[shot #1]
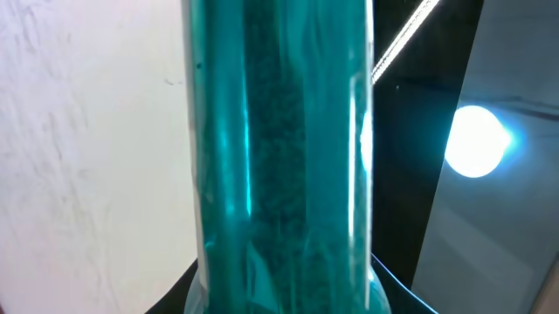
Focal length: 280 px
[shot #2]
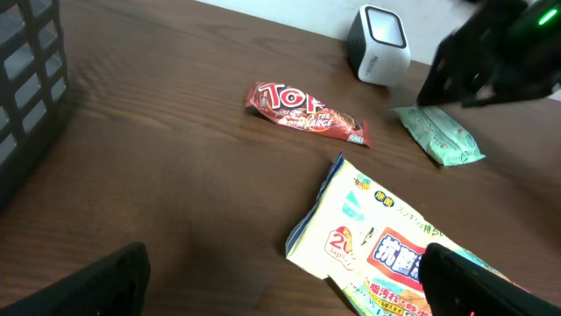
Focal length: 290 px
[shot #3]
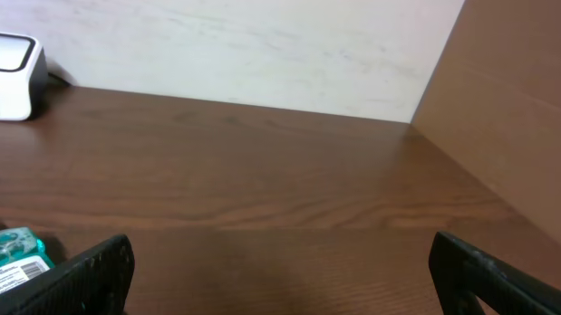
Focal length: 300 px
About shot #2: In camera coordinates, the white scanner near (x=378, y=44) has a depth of forty-five centimetres.
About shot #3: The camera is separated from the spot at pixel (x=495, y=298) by seven centimetres.
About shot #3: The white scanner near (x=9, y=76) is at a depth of thirty-seven centimetres.
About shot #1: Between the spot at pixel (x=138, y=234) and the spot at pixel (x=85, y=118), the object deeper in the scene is the spot at pixel (x=138, y=234).
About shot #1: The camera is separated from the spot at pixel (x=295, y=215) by six centimetres.
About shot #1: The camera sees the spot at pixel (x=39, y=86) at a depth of thirty-four centimetres.
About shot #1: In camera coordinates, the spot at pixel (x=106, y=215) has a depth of forty-three centimetres.
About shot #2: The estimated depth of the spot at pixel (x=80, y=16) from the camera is thirty-eight centimetres.
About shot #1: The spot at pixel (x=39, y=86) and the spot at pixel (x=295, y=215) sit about forty-two centimetres from each other.
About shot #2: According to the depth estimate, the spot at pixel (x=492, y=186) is forty centimetres from the camera.
